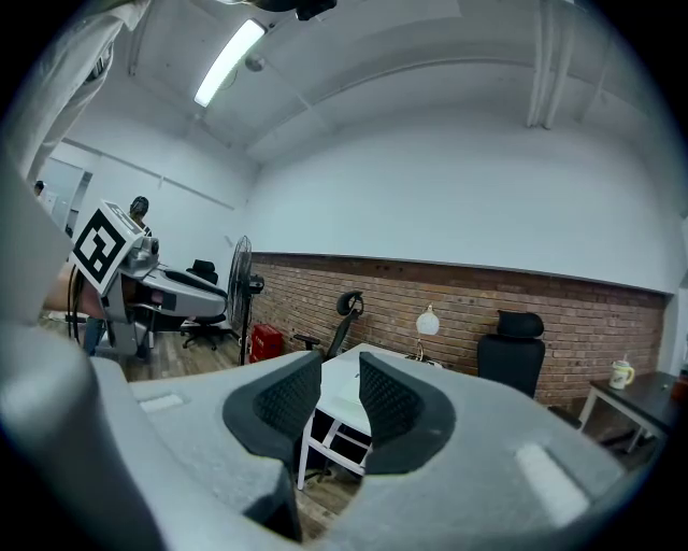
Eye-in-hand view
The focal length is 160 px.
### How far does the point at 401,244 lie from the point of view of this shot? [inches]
about 43.5 in

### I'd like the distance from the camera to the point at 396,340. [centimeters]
about 112.4 cm

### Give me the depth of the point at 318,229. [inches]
about 60.3 in

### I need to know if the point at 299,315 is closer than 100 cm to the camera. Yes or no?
no

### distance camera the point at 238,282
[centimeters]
about 119.5 cm

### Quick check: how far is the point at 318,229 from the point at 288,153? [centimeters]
about 175.4 cm

